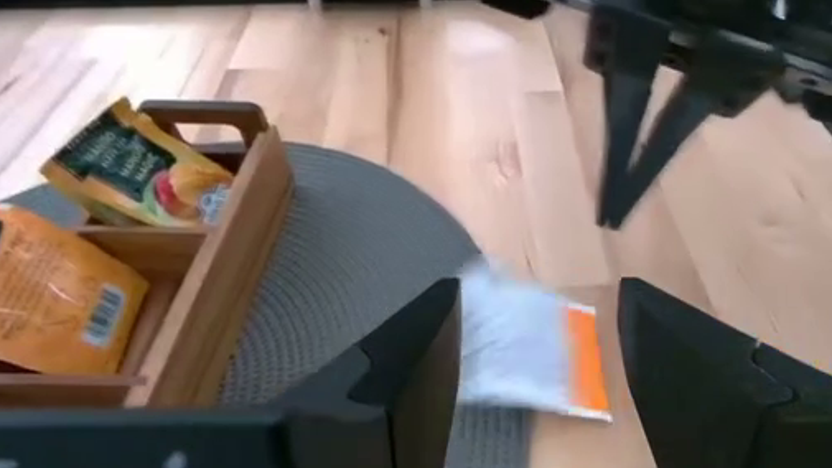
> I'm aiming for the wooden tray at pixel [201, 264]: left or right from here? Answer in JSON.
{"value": "left"}
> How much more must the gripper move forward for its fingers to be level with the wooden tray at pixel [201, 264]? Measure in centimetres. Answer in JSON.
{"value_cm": 11.8}
